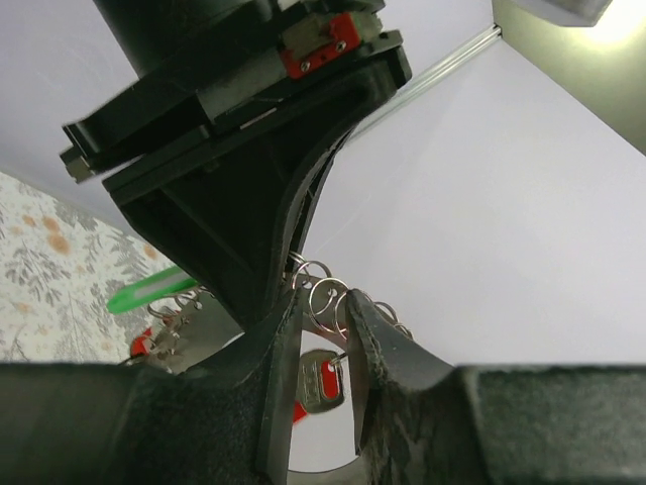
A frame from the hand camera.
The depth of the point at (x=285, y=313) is 11.4 centimetres.
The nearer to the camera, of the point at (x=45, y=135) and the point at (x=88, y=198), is the point at (x=45, y=135).
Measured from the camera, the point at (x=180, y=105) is 11.1 centimetres away.
